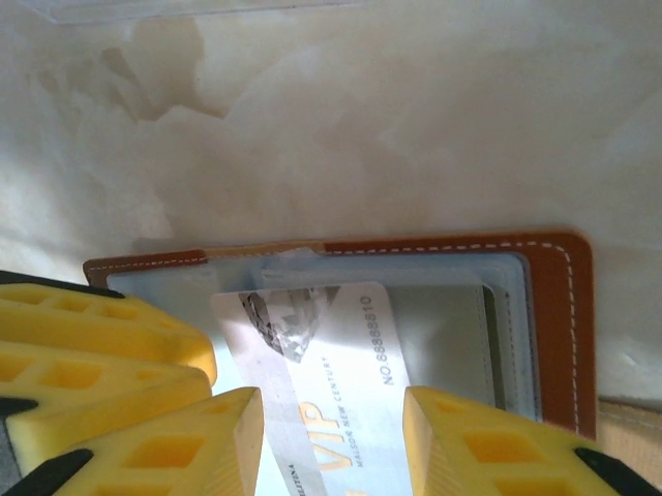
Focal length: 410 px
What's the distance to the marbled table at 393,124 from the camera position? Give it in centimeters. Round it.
9 cm

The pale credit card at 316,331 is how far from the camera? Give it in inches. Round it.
4 in

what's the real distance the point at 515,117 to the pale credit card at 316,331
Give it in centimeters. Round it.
7 cm

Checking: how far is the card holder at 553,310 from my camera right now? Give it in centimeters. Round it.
8 cm

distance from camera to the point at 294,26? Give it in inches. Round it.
3 in

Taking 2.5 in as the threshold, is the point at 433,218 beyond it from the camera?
yep

